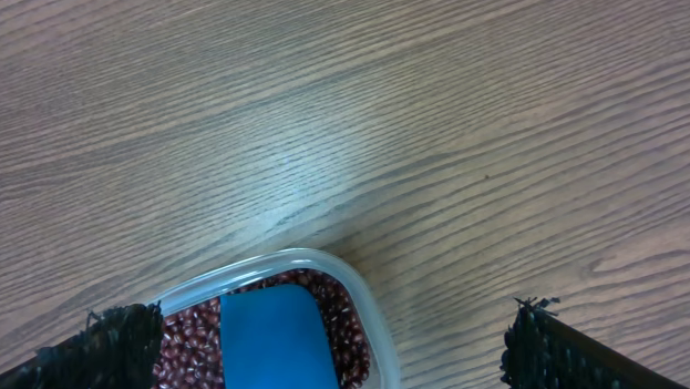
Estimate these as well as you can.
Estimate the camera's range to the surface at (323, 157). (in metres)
It's roughly 0.271 m from the lens.
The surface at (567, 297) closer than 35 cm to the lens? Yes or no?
Yes.
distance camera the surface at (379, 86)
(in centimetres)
It's 27.6 cm away.
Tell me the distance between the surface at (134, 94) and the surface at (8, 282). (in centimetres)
16.5 cm
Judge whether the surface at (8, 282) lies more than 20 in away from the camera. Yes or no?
No.
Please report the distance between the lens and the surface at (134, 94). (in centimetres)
Maybe 26.8 cm.
